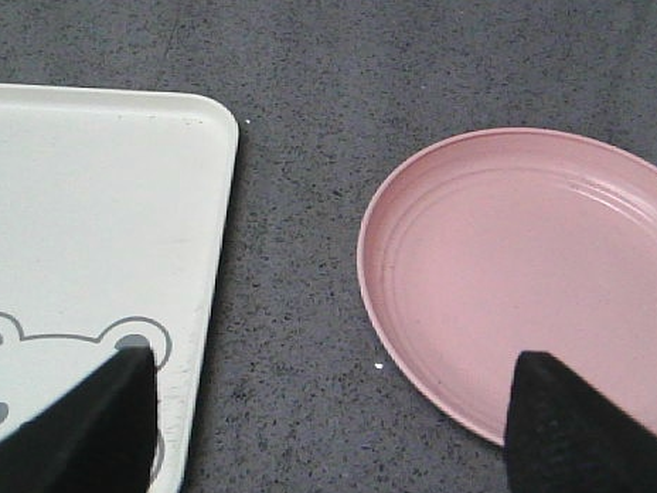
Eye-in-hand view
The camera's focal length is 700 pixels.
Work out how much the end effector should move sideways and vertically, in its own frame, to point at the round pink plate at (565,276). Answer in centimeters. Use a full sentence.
The in-plane displacement from the gripper axis to the round pink plate at (565,276) amounts to 12.1 cm to the right and 8.8 cm down.
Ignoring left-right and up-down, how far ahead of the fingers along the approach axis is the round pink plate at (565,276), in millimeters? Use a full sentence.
The gripper's remaining advance to be level with the round pink plate at (565,276) is 233 mm.
